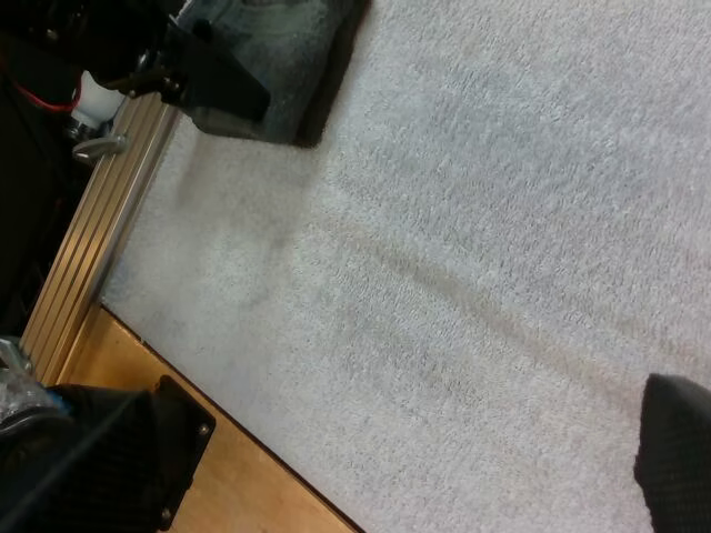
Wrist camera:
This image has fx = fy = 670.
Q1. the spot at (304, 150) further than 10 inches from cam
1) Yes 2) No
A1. 1

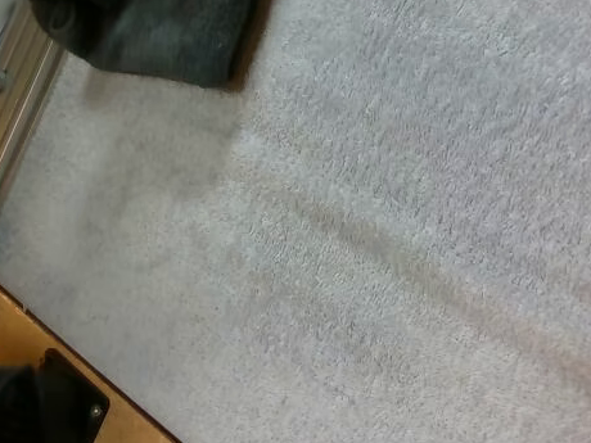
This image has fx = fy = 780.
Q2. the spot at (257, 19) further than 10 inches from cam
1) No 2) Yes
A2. 2

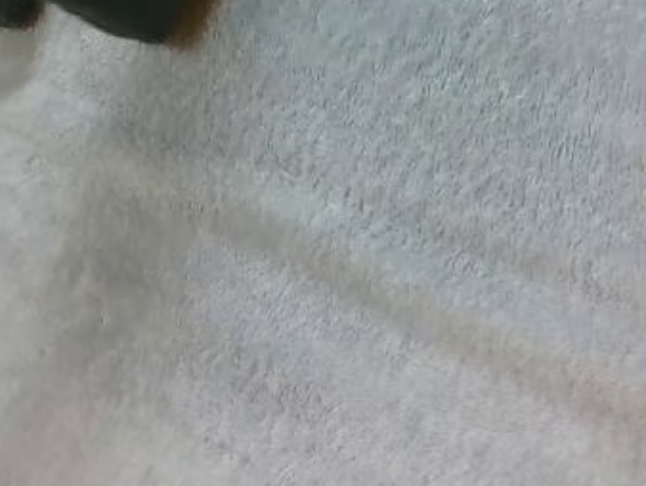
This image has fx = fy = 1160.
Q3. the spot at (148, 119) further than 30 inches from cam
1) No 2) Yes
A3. 1

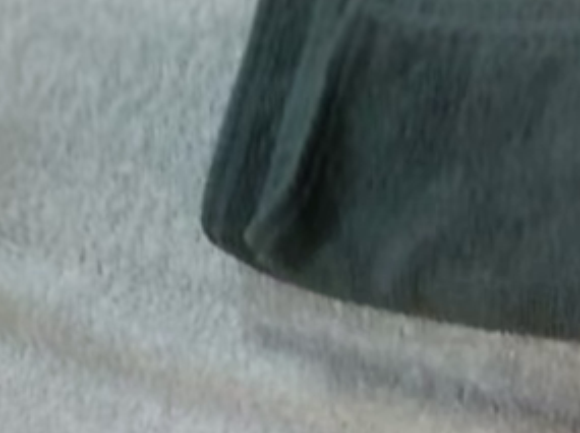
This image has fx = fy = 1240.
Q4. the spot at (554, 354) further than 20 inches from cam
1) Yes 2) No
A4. 2

